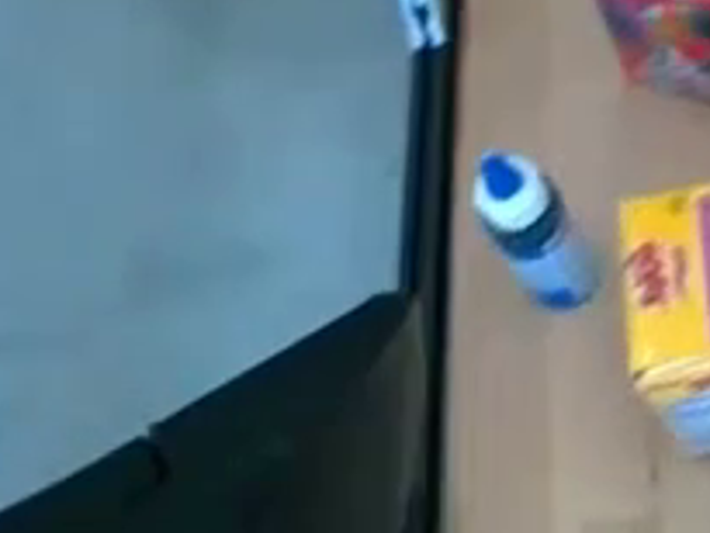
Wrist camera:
Depth estimate for point <625, 486>, please.
(A) 196.6 centimetres
(B) 97.4 centimetres
(C) 397.1 centimetres
(D) 48.2 centimetres
Answer: (D) 48.2 centimetres
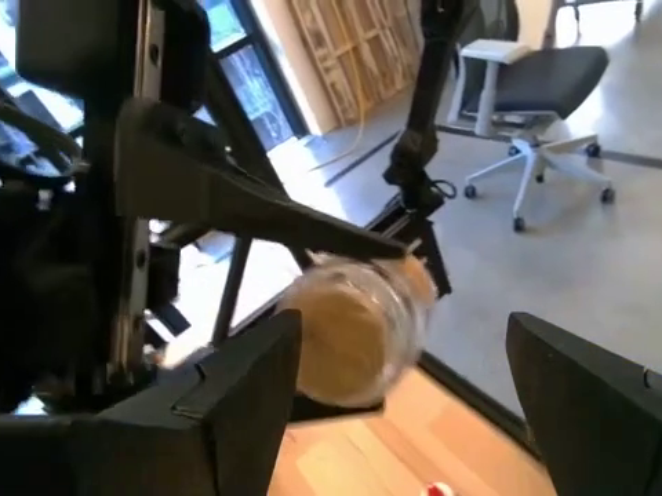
Depth estimate for point <516, 46>, please.
(A) 215.3 centimetres
(B) 143.6 centimetres
Answer: (B) 143.6 centimetres
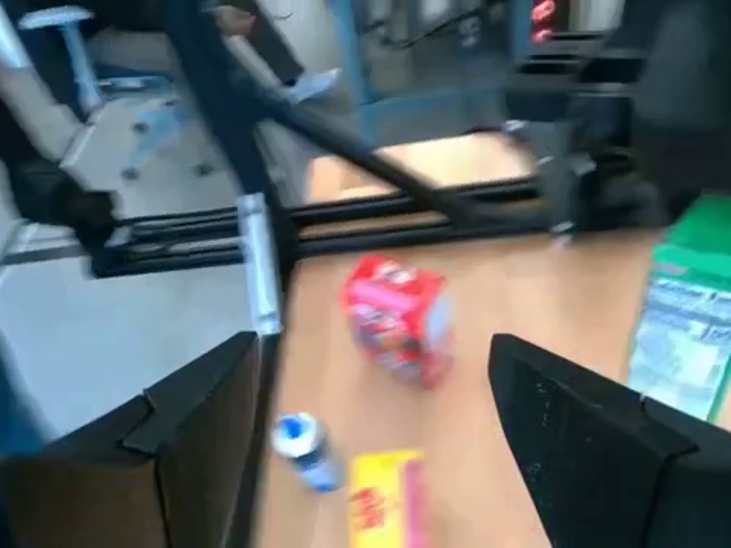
Depth estimate for point <584, 324>, please.
(A) 29.5 centimetres
(B) 48.0 centimetres
Answer: (B) 48.0 centimetres
